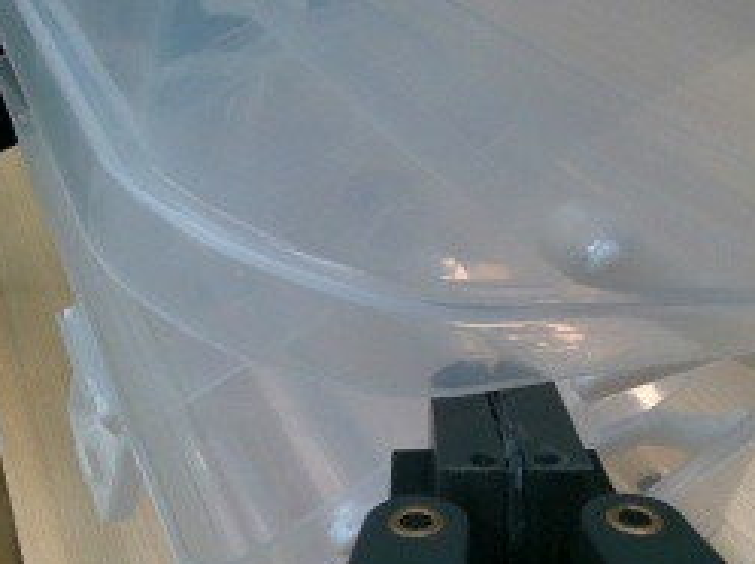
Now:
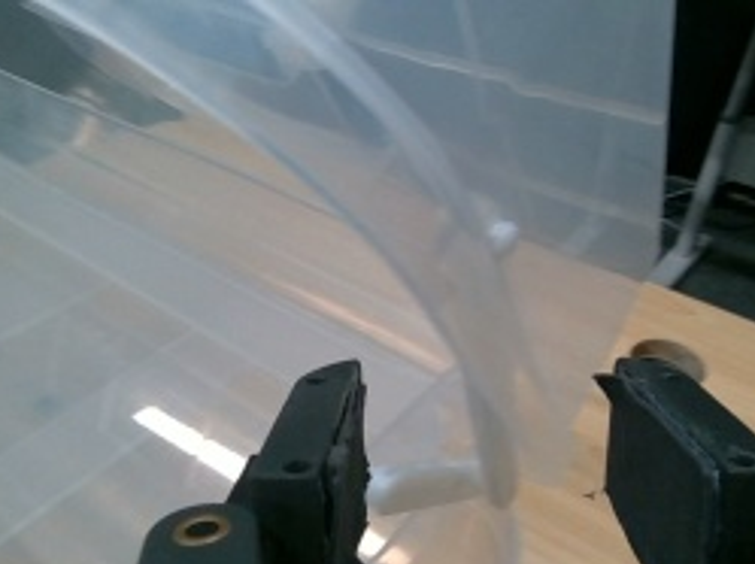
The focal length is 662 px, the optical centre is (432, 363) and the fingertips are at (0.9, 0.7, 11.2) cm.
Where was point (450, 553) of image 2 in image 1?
[718, 381]
